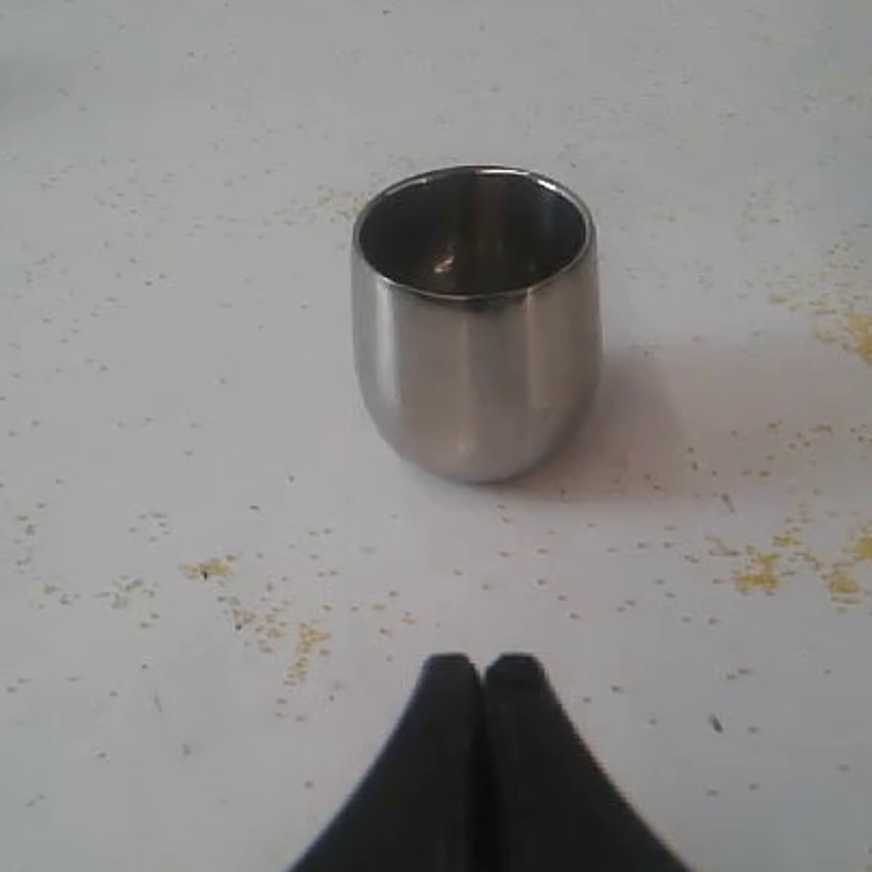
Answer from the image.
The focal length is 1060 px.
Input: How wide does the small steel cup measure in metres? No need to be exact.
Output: 0.07 meters
